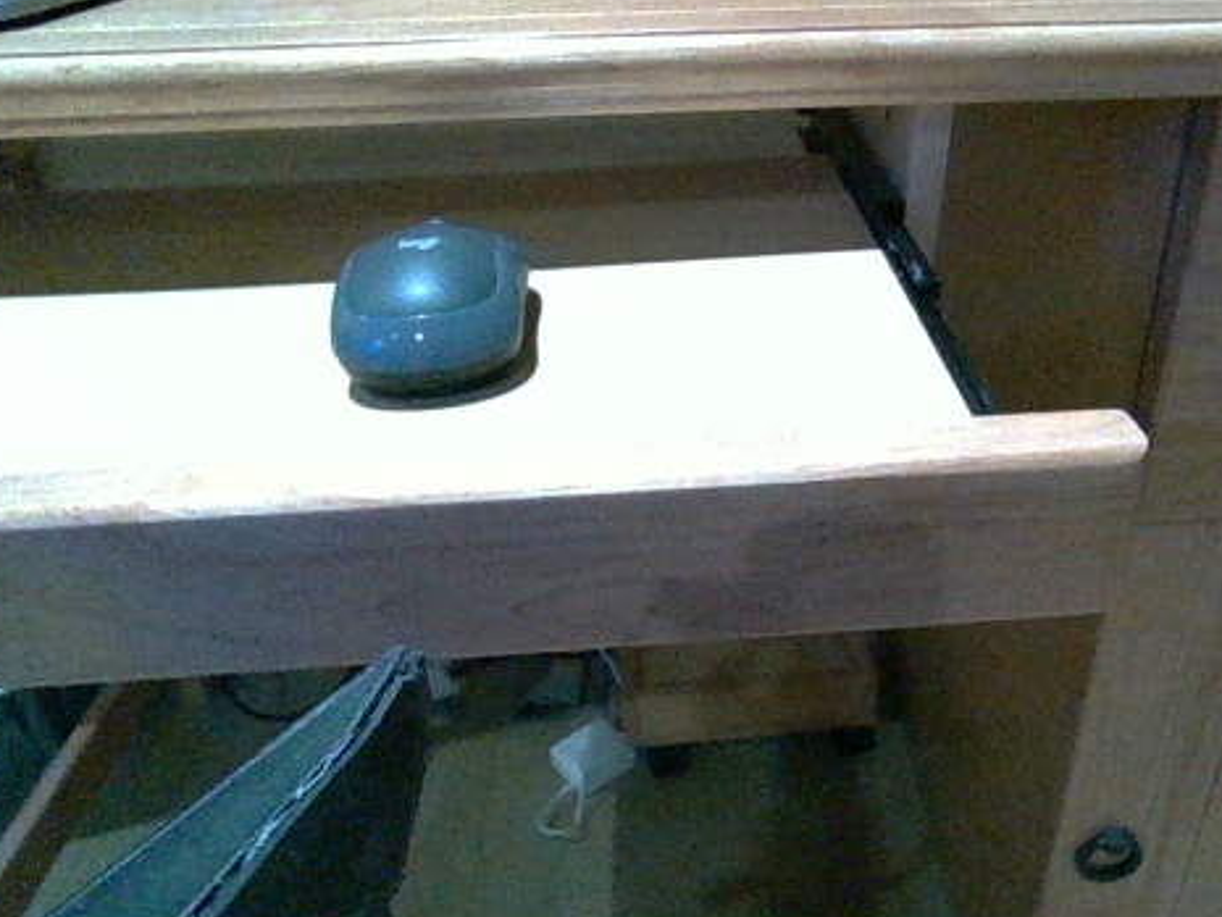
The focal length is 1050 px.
Need depth of the mouse at pixel (429, 298) from the camera. Reply in plain English. The depth of the mouse at pixel (429, 298) is 0.303 metres.
Planning a pinch grasp on the mouse at pixel (429, 298): how wide is it? Reply in plain English. Measured across, the mouse at pixel (429, 298) comes to 0.055 metres.
